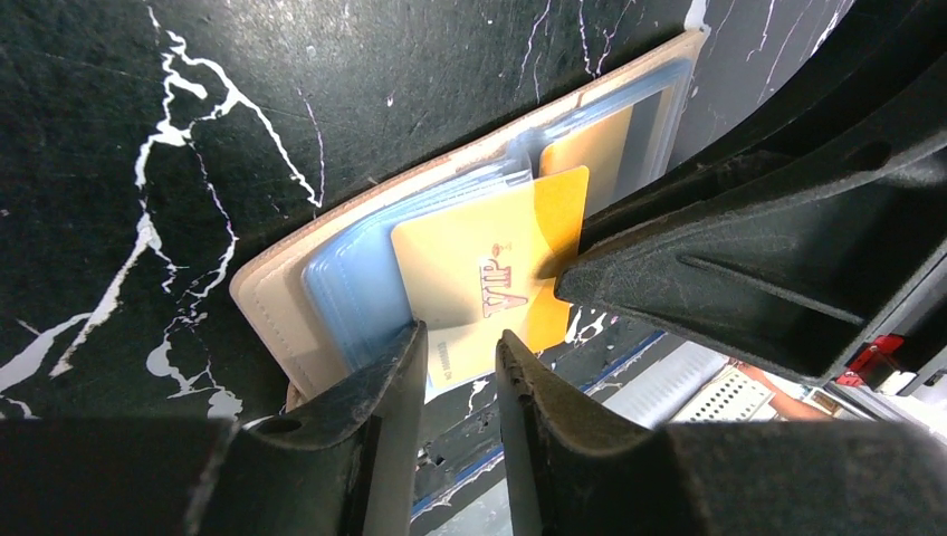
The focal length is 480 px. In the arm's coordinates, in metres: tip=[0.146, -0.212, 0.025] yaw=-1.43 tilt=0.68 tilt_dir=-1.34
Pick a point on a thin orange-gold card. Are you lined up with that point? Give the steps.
Thin orange-gold card: at (485, 251)
Going straight down, the gripper lands at: (455, 328)
Offset right in the image ≈ 0.010 m
Offset up in the image ≈ 0.028 m
Image right, in the arm's axes = (cos(yaw), sin(yaw)) = (cos(-1.43), sin(-1.43)) = (0.140, -0.990)
Image up, in the arm's axes = (-sin(yaw), cos(yaw)) = (0.990, 0.140)
Move = offset right · image right + offset up · image up = 0.010 · (0.140, -0.990) + 0.028 · (0.990, 0.140) = (0.029, -0.006) m
Target = tip + move = (0.146, -0.212) + (0.029, -0.006) = (0.175, -0.218) m
Length of the move = √(0.029² + (-0.006)²) = 0.030 m
Lined up (within 0.02 m)? 0.030 ≥ 0.02, so no
